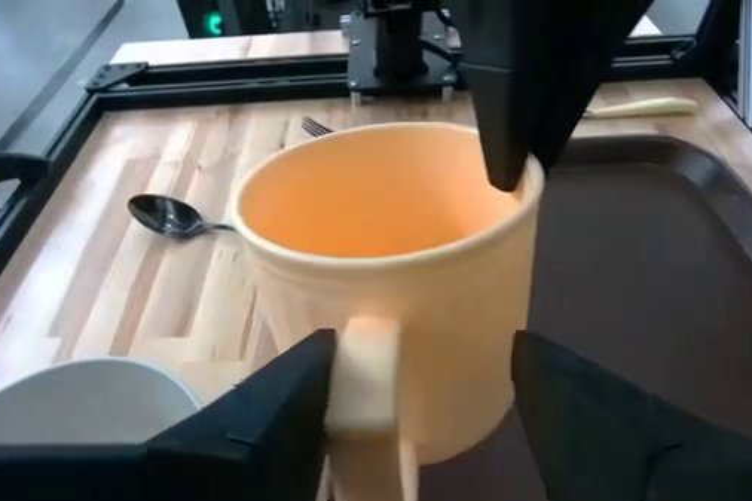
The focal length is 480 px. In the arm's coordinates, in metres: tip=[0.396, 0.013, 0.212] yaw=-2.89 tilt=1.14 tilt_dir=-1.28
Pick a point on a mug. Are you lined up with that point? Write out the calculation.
Mug: at (400, 283)
Where the gripper would land if lowered vertically: (433, 378)
Error right in the picture ≈ -0.007 m
Error up in the picture ≈ 0.008 m
Picture right, in the arm's axes = (cos(yaw), sin(yaw)) = (cos(-2.89), sin(-2.89)) = (-0.969, -0.249)
Picture up, in the arm's axes = (-sin(yaw), cos(yaw)) = (0.249, -0.969)
Move = error right * picture right + error up * picture up = -0.007 * (-0.969, -0.249) + 0.008 * (0.249, -0.969) = (0.009, -0.006) m
New position = tip + move = (0.396, 0.013) + (0.009, -0.006) = (0.405, 0.007) m
Length of the move = sqrt(0.009^2 + (-0.006)^2) = 0.011 m
Lined up (within 0.02 m)? 0.011 < 0.02, so yes
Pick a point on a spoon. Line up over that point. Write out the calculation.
Spoon: at (174, 217)
Where the gripper would land if lowered vertically: (433, 378)
Error right in the picture ≈ -0.218 m
Error up in the picture ≈ 0.277 m
Picture right, in the arm's axes = (cos(yaw), sin(yaw)) = (cos(-2.89), sin(-2.89)) = (-0.969, -0.249)
Picture up, in the arm's axes = (-sin(yaw), cos(yaw)) = (0.249, -0.969)
Move = error right * picture right + error up * picture up = -0.218 * (-0.969, -0.249) + 0.277 * (0.249, -0.969) = (0.280, -0.214) m
New position = tip + move = (0.396, 0.013) + (0.280, -0.214) = (0.676, -0.201) m
Length of the move = sqrt(0.280^2 + (-0.214)^2) = 0.352 m
Already lined up (within 0.02 m)? 0.352 >= 0.02, so no
